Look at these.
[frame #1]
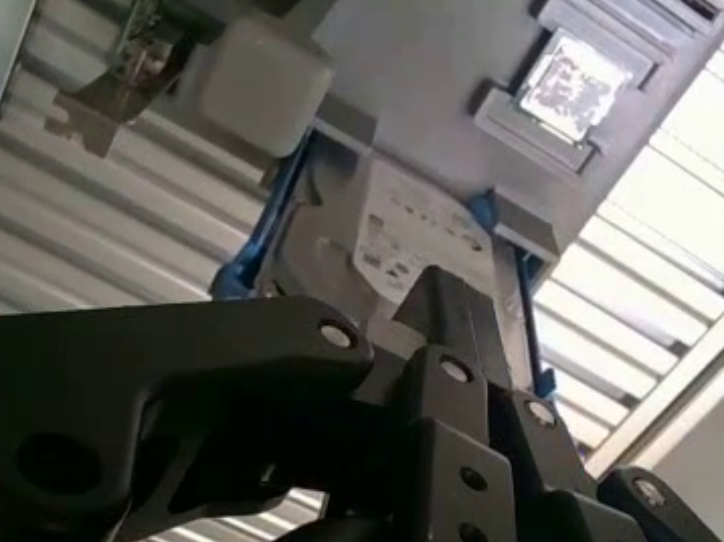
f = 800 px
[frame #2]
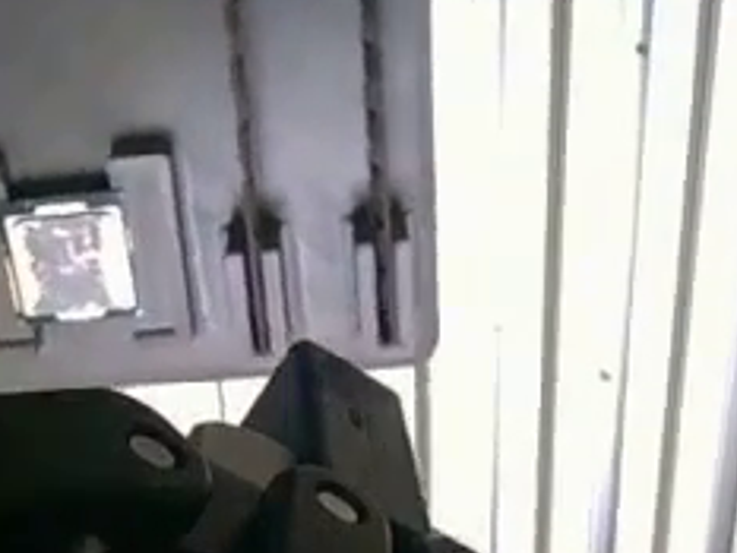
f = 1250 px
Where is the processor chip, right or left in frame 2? Left.
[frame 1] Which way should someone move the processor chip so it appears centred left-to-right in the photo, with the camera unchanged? Left.
